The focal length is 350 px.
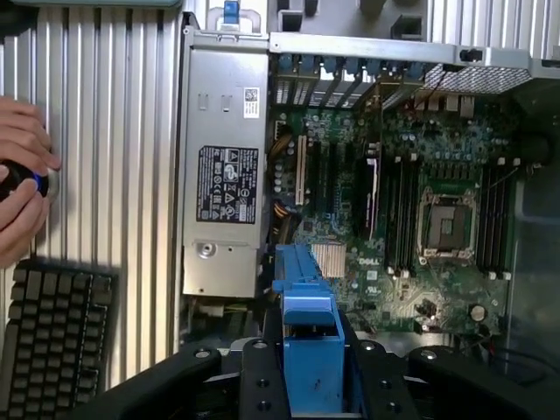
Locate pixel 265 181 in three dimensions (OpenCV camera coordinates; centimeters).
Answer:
(-1.3, -2.9, 31.4)

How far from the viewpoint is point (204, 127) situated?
289mm

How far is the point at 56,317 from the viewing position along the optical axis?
427 mm

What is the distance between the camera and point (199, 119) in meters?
0.289

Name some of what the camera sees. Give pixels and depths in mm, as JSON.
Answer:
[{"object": "motherboard", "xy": [420, 211], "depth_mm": 448}, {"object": "power supply", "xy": [223, 184], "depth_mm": 293}, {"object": "keyboard", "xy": [52, 332], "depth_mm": 429}]

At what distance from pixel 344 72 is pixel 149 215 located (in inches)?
12.04

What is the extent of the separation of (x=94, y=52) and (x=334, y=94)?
32.0 cm

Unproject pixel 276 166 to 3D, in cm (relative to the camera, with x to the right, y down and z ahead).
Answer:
(-0.4, -5.9, 43.3)

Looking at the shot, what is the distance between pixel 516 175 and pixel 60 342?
626 mm

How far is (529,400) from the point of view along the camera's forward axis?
81 mm

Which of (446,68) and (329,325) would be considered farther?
(446,68)

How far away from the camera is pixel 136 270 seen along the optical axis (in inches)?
18.34

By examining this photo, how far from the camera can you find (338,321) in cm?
12.4

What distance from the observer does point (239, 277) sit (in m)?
0.299

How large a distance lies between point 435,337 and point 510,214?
193 mm

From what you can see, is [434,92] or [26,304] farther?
[26,304]

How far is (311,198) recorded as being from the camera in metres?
0.443

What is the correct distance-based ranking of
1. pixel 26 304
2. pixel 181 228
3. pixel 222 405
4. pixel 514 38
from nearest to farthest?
pixel 222 405 → pixel 181 228 → pixel 26 304 → pixel 514 38
